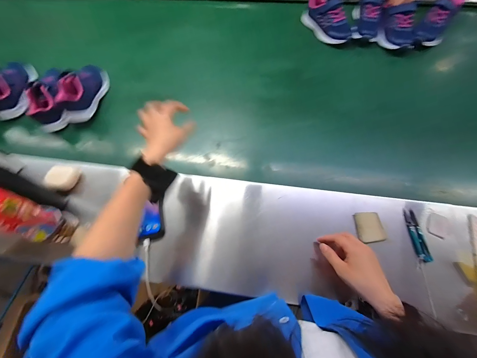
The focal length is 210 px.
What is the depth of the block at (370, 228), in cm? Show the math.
Edge pixels: (366, 212), (373, 243)
Physical span ≈ 6.7 cm
Span in pixels = sqrt((373 - 366)^2 + (243 - 212)^2) = 32 px
Distance from the camera = focal length * physical span / span in pixels = 210 * 6.7 / 32 = 44.0 cm
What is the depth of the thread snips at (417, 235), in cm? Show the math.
Edge pixels: (406, 209), (426, 262)
Physical span ≈ 11.8 cm
Span in pixels = sqrt((426 - 406)^2 + (262 - 209)^2) = 57 px
Distance from the camera = focal length * physical span / span in pixels = 210 * 11.8 / 57 = 43.5 cm
